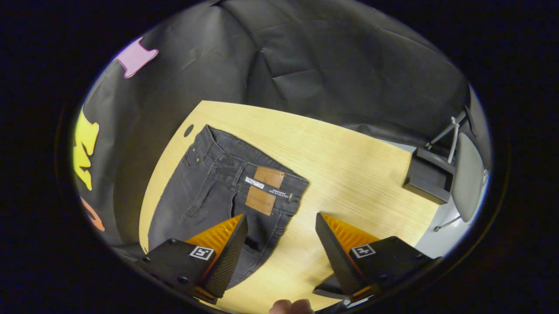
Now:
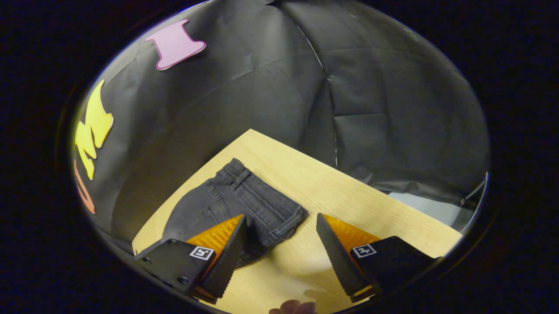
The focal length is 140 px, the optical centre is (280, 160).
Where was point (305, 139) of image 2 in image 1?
[248, 99]
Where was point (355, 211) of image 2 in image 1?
[256, 123]
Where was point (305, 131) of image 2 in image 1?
[247, 93]
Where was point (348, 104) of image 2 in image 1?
[280, 67]
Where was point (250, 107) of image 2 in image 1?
[200, 85]
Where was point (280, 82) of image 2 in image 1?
[219, 62]
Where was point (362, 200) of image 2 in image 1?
[260, 117]
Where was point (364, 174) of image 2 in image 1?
hidden
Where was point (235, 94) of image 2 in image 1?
[187, 79]
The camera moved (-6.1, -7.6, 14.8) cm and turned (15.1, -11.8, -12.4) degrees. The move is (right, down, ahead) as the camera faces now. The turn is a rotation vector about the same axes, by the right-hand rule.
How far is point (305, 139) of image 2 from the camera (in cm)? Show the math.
Same point in image 1: (248, 99)
Lens distortion: too large to triangulate
Depth by eye ≈ 51.7 cm
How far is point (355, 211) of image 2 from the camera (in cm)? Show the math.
Same point in image 1: (256, 123)
Lens distortion: too large to triangulate
Depth by eye ≈ 12.8 cm
